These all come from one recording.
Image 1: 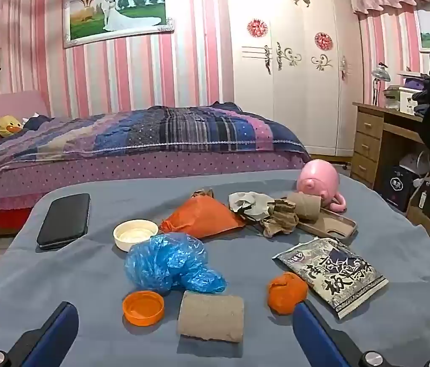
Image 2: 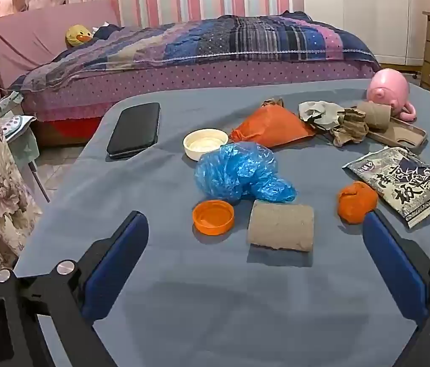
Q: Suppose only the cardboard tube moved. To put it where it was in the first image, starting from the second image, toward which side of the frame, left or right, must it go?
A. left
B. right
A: A. left
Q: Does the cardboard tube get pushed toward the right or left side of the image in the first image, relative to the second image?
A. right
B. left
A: B. left
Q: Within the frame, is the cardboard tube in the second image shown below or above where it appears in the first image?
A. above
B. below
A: A. above
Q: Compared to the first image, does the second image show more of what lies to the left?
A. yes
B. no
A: A. yes
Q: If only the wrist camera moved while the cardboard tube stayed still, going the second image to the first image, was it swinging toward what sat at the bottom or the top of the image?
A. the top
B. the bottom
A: A. the top
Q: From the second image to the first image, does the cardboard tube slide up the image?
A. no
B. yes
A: A. no
